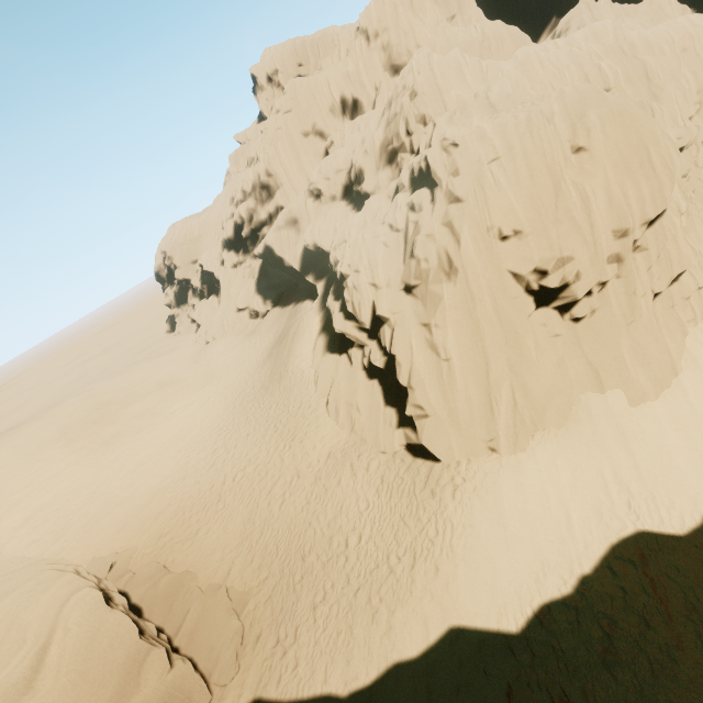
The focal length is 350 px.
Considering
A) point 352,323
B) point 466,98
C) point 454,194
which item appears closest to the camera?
point 454,194

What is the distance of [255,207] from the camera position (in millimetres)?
38500

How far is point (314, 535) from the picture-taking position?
1301 cm

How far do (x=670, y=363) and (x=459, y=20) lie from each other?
50.8 m

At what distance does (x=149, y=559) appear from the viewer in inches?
581

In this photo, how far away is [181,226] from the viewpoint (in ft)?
196

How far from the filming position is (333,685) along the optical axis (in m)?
9.36

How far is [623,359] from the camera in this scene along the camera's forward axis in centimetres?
1253

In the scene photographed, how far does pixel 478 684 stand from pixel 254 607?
7503 millimetres

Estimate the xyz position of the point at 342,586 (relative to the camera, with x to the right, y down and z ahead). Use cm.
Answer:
(-29, 740, 1109)

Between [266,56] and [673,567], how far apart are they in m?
61.6

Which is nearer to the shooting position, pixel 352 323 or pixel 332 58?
pixel 352 323

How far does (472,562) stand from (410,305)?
9627 mm

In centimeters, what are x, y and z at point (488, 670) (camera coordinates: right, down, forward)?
(323, 753, 830)

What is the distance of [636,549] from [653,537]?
60 cm

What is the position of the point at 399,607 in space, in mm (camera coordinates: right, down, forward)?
(1332, 7149, 9797)

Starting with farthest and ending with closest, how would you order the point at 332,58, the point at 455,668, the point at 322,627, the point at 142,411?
the point at 332,58, the point at 142,411, the point at 322,627, the point at 455,668

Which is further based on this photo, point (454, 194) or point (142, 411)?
point (142, 411)

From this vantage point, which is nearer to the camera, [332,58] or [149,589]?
[149,589]

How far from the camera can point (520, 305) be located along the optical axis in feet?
44.3

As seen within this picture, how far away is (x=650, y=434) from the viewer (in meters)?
11.2

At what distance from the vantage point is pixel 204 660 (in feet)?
35.9

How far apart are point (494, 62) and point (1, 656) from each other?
122 ft
